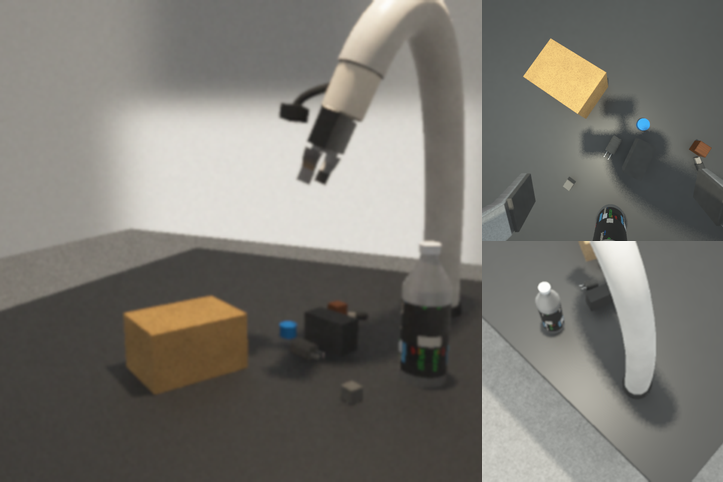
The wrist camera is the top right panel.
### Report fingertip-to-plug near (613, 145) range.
267 millimetres.

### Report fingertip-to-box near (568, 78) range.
278 millimetres.

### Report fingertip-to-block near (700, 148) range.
335 millimetres.

